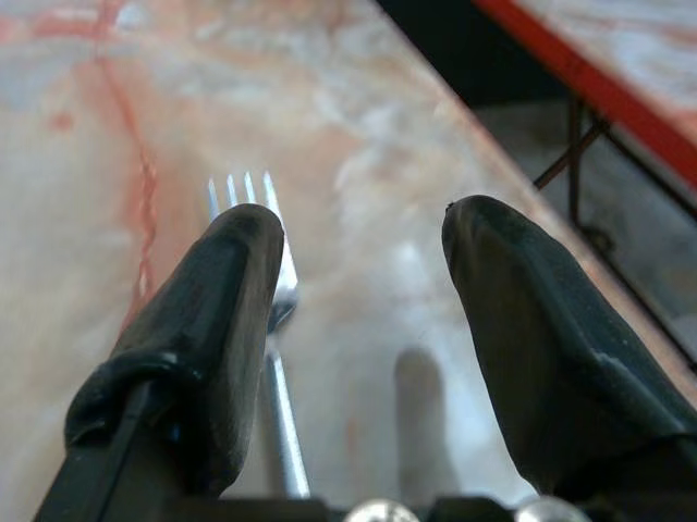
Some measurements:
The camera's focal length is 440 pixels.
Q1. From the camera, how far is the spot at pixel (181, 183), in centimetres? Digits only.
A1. 15.8

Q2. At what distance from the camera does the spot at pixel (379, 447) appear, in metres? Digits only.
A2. 0.101

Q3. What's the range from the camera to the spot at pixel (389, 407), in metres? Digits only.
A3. 0.108

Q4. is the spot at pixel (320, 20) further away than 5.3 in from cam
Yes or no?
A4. Yes.

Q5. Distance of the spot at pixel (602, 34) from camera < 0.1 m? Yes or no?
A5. No.

